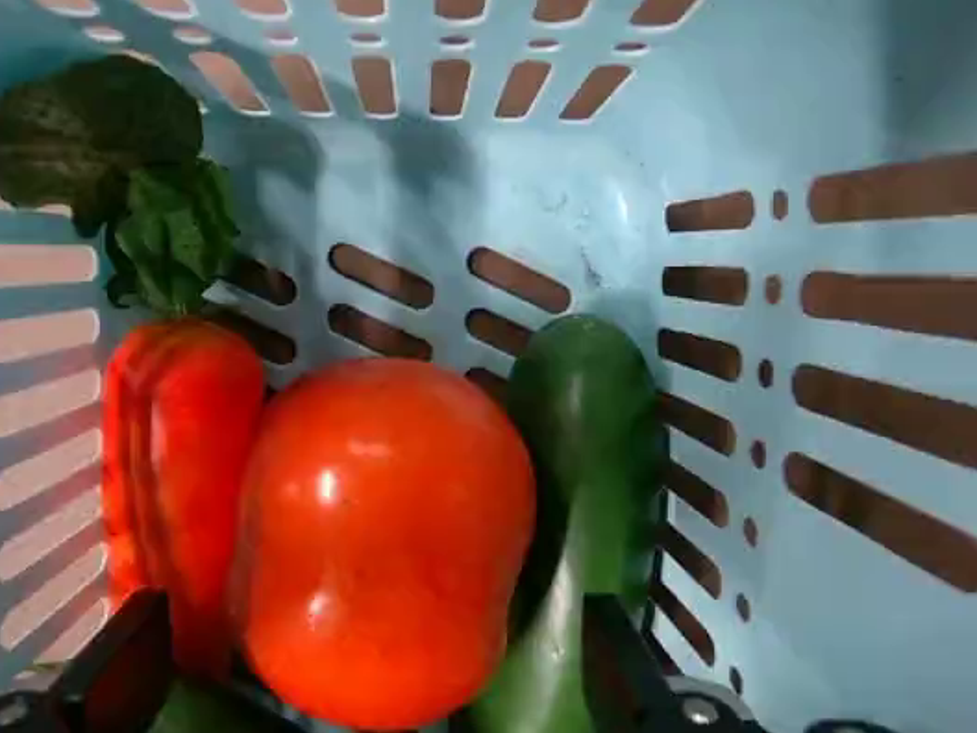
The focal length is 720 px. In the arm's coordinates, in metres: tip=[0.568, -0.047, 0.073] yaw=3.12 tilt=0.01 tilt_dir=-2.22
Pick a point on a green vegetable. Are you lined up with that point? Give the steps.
Green vegetable: at (580, 384)
Going straight down, the gripper lands at: (381, 602)
Gap right in the picture ~ 0.049 m
Gap up in the picture ~ 0.043 m
Picture right, in the arm's axes = (cos(yaw), sin(yaw)) = (cos(3.12), sin(3.12)) = (-1.000, 0.022)
Picture up, in the arm's axes = (-sin(yaw), cos(yaw)) = (-0.022, -1.000)
Move = gap right * picture right + gap up * picture up = 0.049 * (-1.000, 0.022) + 0.043 * (-0.022, -1.000) = (-0.050, -0.042) m
Goal = tip + move = (0.568, -0.047) + (-0.050, -0.042) = (0.518, -0.089) m
Distance to move = sqrt((-0.050)**2 + (-0.042)**2) = 0.065 m
Lined up (within 0.02 m)? 0.065 >= 0.02, so no
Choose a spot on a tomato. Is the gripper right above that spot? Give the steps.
Tomato: at (387, 491)
Going straight down, the gripper lands at: (381, 602)
Gap right in the picture ~ 0.001 m
Gap up in the picture ~ 0.027 m
Picture right, in the arm's axes = (cos(yaw), sin(yaw)) = (cos(3.12), sin(3.12)) = (-1.000, 0.022)
Picture up, in the arm's axes = (-sin(yaw), cos(yaw)) = (-0.022, -1.000)
Move = gap right * picture right + gap up * picture up = 0.001 * (-1.000, 0.022) + 0.027 * (-0.022, -1.000) = (-0.002, -0.027) m
Goal = tip + move = (0.568, -0.047) + (-0.002, -0.027) = (0.566, -0.074) m
Distance to move = sqrt((-0.002)**2 + (-0.027)**2) = 0.027 m
Lined up (within 0.02 m)? 0.027 >= 0.02, so no
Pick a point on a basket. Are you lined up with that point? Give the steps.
Basket: at (711, 126)
Going straight down, the gripper lands at: (381, 602)
Gap right in the picture ~ 0.076 m
Gap up in the picture ~ 0.105 m
Picture right, in the arm's axes = (cos(yaw), sin(yaw)) = (cos(3.12), sin(3.12)) = (-1.000, 0.022)
Picture up, in the arm's axes = (-sin(yaw), cos(yaw)) = (-0.022, -1.000)
Move = gap right * picture right + gap up * picture up = 0.076 * (-1.000, 0.022) + 0.105 * (-0.022, -1.000) = (-0.078, -0.103) m
Goal = tip + move = (0.568, -0.047) + (-0.078, -0.103) = (0.490, -0.150) m
Distance to move = sqrt((-0.078)**2 + (-0.103)**2) = 0.129 m
Lined up (within 0.02 m)? 0.129 >= 0.02, so no
